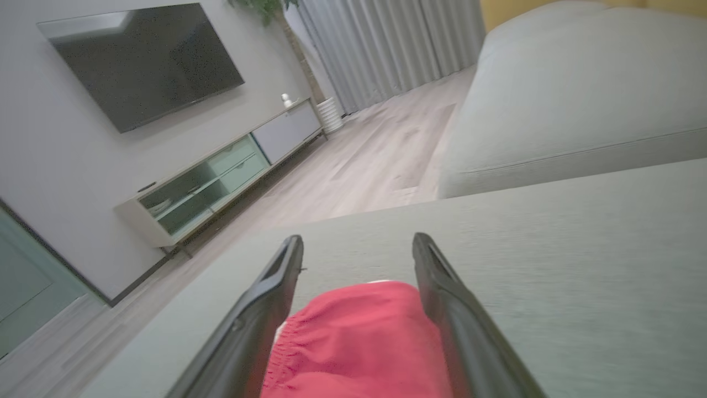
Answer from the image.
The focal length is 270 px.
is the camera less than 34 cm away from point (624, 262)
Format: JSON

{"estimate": true}

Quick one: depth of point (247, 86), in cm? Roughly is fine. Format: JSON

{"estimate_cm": 261}

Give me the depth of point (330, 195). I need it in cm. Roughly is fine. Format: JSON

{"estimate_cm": 163}

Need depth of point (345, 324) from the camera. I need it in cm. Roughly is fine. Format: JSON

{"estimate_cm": 16}

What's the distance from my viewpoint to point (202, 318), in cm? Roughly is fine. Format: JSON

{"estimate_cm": 36}

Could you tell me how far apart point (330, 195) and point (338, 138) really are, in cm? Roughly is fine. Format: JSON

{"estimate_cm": 146}

